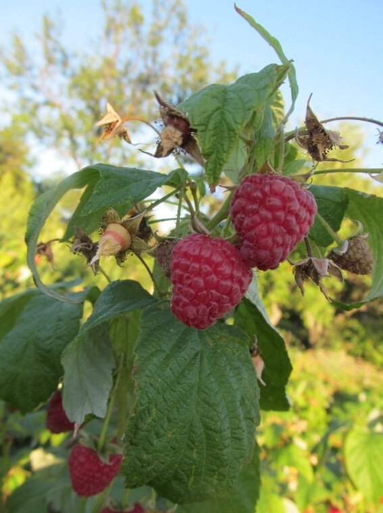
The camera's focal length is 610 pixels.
Input: depth check: the green leaf at pixel column 190, row 408 beyond the plant stem at pixel column 110, row 406?
Output: no
Input: Say the depth of the dried sepal at pixel column 176, row 133. Answer in a sentence.
Output: The estimated depth of the dried sepal at pixel column 176, row 133 from the camera is 134 mm.
Input: Distance, the dried sepal at pixel column 176, row 133 to the green leaf at pixel column 190, row 408? Answer in a sentence.
Output: As the crow flies, the dried sepal at pixel column 176, row 133 to the green leaf at pixel column 190, row 408 is 61 mm.
